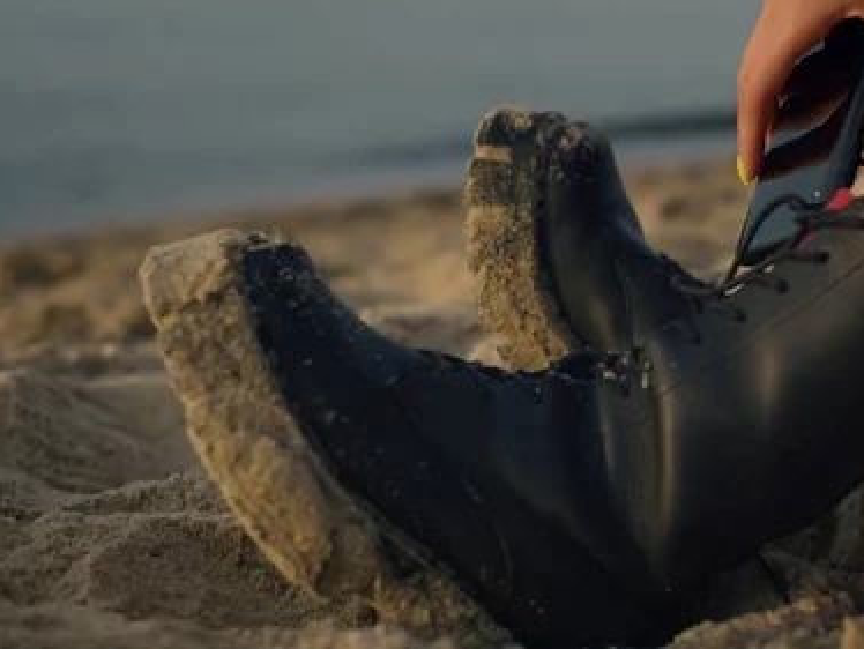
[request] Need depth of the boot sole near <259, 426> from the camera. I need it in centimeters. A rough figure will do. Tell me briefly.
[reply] Close to 97 cm.
